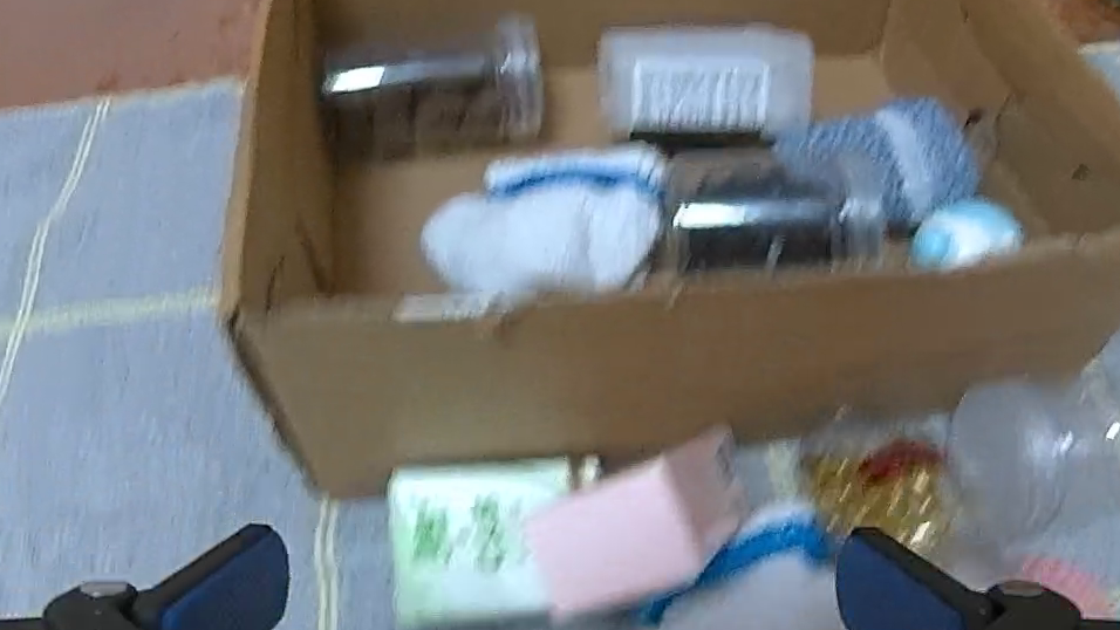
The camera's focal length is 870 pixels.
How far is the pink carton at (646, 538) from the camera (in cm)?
20.4
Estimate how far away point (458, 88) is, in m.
0.341
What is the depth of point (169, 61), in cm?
41.5
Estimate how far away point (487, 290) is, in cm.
29.3
